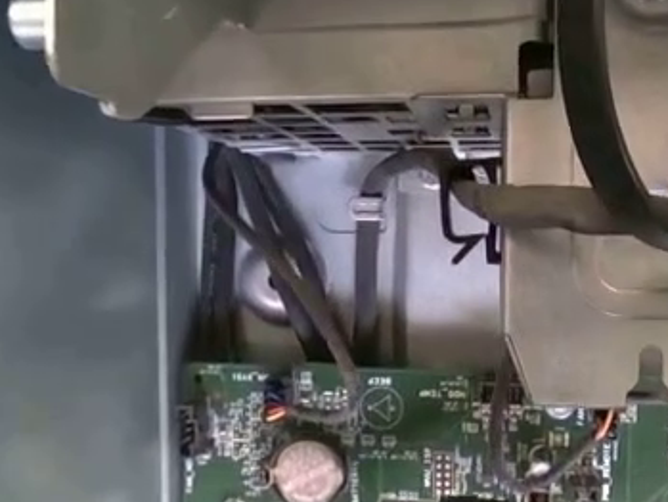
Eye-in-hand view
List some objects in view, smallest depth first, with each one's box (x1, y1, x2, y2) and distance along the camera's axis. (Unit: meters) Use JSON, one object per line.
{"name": "black cable", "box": [519, 423, 601, 492], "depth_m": 0.205}
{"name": "black cable", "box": [486, 345, 517, 491], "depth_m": 0.211}
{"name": "black cable", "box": [201, 148, 360, 425], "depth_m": 0.226}
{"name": "black cable", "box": [352, 149, 442, 366], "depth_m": 0.228}
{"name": "black cable", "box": [186, 161, 237, 362], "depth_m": 0.231}

